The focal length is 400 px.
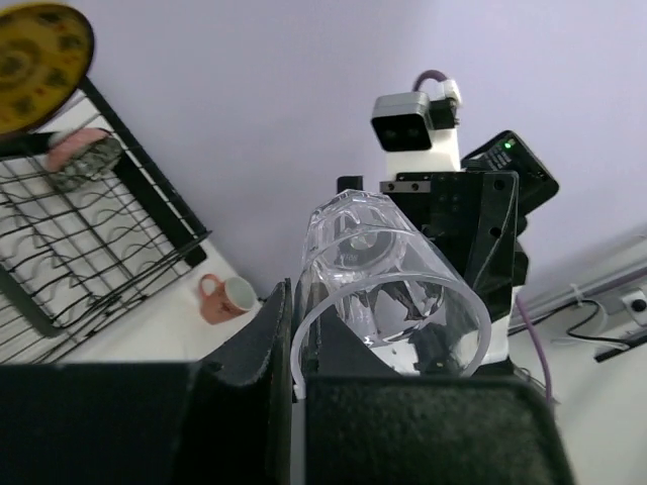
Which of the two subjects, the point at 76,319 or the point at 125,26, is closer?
the point at 76,319

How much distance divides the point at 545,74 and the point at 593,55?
70mm

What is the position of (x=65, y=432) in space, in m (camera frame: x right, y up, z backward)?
(-0.020, -0.015, -0.031)

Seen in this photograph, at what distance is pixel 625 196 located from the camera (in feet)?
2.233

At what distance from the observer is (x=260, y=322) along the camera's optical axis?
0.340 ft

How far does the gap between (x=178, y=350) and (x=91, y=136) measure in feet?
1.156

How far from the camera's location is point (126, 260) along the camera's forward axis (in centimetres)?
62.7

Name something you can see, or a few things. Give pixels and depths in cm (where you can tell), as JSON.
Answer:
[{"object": "tumbler", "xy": [388, 294]}, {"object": "patterned bowl", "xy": [79, 163], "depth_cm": 59.4}]

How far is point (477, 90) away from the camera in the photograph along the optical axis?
0.657 meters

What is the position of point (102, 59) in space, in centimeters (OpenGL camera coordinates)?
(-43.9, 37.2, -78.2)

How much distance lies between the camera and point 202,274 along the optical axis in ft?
2.559

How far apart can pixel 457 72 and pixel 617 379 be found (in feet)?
2.350

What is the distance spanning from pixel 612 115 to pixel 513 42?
0.202 meters

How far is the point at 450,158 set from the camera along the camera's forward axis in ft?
1.009

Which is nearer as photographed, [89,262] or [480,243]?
[480,243]

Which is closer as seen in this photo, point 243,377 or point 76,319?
point 243,377

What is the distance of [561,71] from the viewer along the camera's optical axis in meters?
0.623

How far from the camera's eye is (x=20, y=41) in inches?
12.64
